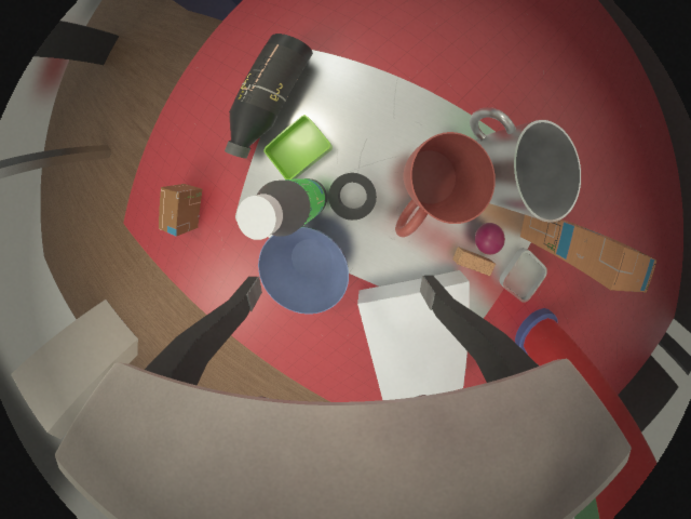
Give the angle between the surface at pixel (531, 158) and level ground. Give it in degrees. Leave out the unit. 90
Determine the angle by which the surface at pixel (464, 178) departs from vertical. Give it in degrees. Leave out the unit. 6
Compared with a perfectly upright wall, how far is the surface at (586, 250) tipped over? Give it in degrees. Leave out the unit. 0
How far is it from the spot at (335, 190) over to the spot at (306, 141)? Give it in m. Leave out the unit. 0.074
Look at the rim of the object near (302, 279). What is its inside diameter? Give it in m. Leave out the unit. 0.104
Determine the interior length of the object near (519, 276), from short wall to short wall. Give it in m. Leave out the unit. 0.065
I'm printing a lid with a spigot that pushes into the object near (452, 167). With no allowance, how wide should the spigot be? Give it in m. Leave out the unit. 0.075
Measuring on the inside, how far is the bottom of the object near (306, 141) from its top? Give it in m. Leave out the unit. 0.015
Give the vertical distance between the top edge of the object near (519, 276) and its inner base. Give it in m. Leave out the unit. 0.008
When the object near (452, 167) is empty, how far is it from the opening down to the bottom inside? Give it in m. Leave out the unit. 0.083
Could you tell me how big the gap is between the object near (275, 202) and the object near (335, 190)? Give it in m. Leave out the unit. 0.005
